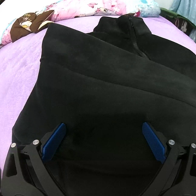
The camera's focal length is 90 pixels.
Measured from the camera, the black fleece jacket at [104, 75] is 14.0 cm away.
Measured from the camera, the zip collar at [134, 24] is 19.4 cm away.
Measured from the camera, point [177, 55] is 17.6 cm away.
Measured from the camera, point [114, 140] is 11.0 cm away.
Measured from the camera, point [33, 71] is 21.9 cm away.
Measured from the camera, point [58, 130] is 9.7 cm away.
